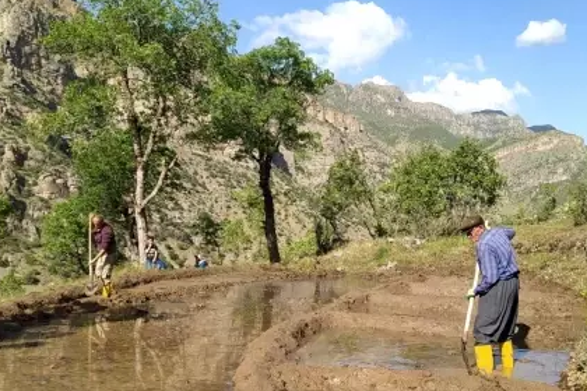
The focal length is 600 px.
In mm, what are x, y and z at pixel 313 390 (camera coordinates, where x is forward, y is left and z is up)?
(7605, -263, -2534)

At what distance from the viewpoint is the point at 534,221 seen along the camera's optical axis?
138 ft

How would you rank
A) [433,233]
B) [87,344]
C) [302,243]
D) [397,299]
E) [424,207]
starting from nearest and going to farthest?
[87,344], [397,299], [433,233], [424,207], [302,243]

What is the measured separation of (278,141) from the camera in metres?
28.6

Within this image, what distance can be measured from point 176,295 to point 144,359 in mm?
7268

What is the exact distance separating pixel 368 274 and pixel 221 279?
596 cm

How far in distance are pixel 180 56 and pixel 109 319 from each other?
1436cm

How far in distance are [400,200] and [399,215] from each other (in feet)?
6.96

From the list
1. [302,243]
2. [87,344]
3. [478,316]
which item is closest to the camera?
[478,316]

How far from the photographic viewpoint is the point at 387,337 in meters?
11.5

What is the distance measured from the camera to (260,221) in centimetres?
5962

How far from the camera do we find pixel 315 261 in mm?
26634

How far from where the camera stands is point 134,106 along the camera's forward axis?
2324 centimetres

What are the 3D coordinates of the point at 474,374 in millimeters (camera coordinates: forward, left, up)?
(7583, -2355, -2336)

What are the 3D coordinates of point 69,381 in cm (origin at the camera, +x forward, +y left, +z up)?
(769, 292, -243)

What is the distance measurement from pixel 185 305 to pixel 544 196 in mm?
51718

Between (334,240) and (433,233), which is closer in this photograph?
(433,233)

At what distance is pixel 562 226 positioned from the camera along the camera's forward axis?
29491 millimetres

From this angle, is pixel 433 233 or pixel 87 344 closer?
pixel 87 344

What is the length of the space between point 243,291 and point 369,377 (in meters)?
10.9

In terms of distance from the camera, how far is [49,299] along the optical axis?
1384 cm

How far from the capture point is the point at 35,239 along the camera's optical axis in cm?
7792

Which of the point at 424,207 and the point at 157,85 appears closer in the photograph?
the point at 157,85
